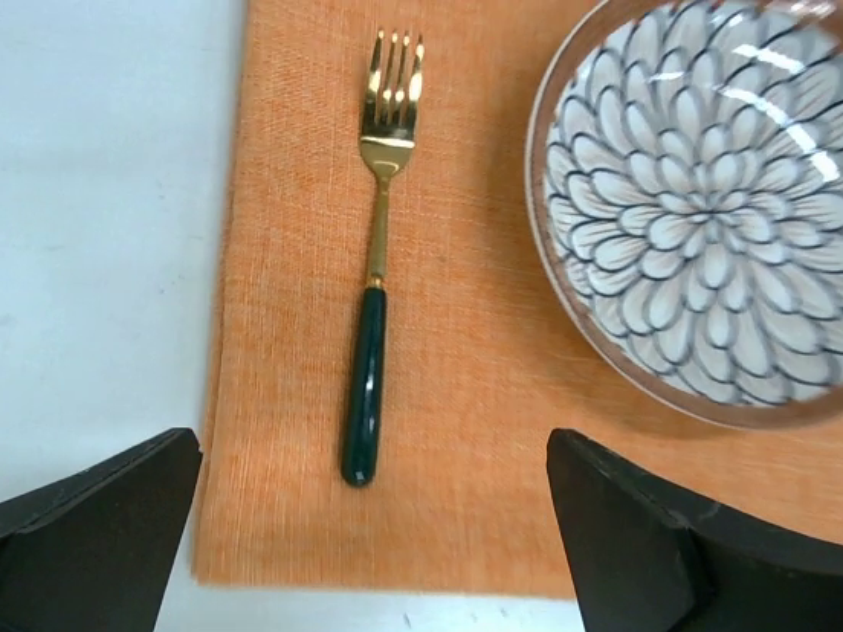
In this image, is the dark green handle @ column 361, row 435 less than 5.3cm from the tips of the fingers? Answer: No
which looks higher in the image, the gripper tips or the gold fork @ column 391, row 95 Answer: The gold fork @ column 391, row 95
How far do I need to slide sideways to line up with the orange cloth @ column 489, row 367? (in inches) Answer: Right 1.7in
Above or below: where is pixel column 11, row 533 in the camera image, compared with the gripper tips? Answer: Below
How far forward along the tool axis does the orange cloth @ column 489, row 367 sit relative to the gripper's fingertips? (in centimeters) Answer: 8.6cm
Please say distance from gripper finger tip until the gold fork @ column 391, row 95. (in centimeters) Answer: 17.5cm
